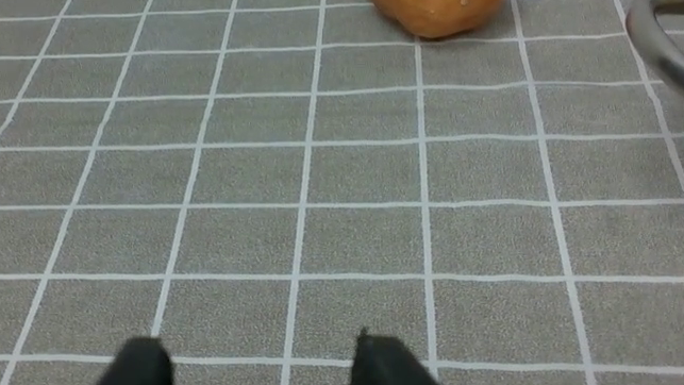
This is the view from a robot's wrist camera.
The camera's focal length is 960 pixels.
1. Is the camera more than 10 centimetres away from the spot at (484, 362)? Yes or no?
Yes
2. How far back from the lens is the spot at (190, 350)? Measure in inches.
10.2
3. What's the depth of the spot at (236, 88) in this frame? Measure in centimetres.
34.3
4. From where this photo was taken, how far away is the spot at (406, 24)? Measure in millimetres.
352
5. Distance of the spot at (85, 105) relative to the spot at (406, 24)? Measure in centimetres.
12.0
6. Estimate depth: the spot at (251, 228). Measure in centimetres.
29.3
